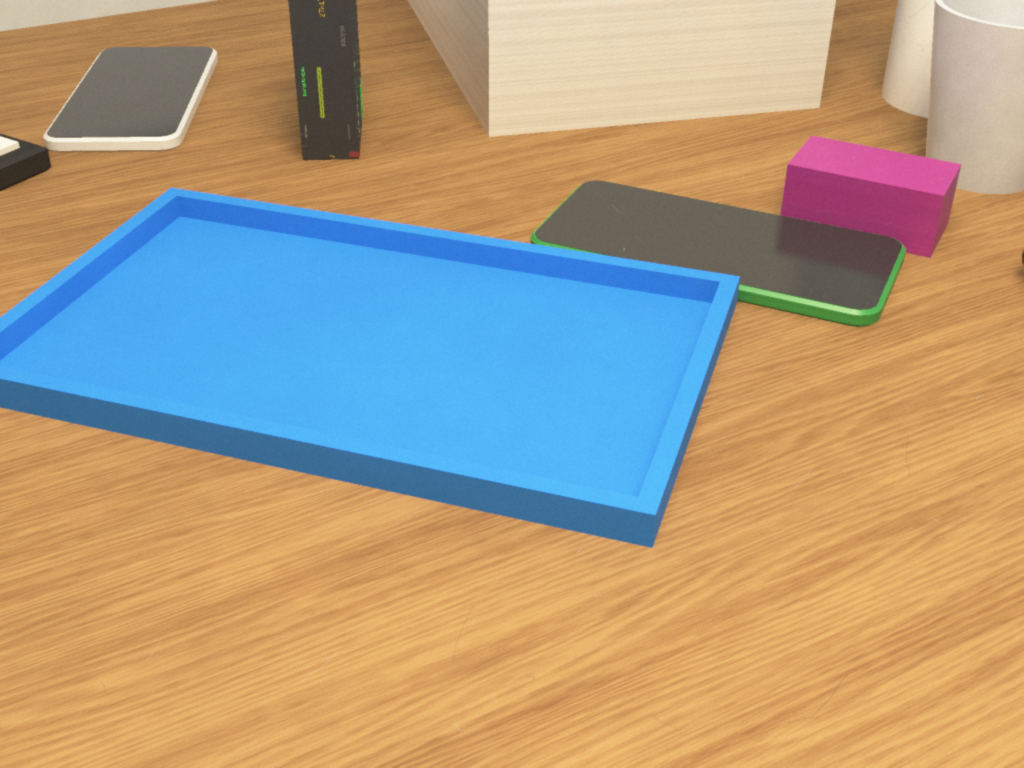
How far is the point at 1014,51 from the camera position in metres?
0.58

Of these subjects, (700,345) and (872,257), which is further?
(872,257)

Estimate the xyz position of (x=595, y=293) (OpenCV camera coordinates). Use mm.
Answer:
(36, -39, 537)

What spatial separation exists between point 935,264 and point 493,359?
22.0 cm

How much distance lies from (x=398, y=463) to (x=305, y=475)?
3.8 centimetres

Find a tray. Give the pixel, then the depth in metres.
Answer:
[382, 357], 0.493 metres

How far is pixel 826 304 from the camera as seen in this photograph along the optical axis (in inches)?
20.54

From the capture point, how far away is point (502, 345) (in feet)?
1.65

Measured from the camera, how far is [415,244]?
0.56m

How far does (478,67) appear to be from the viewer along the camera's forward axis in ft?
2.27

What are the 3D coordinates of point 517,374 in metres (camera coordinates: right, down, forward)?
(0.002, -0.004, 0.484)

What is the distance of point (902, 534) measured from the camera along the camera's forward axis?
0.41m

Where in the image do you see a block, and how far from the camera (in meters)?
[871, 191], 0.571 meters

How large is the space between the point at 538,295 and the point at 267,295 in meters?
0.12

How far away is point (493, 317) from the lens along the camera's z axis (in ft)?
1.71

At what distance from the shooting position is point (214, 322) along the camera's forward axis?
0.51 m

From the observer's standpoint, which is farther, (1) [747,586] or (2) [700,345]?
(2) [700,345]

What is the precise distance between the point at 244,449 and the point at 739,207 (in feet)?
0.92

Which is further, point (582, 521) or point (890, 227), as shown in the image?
point (890, 227)
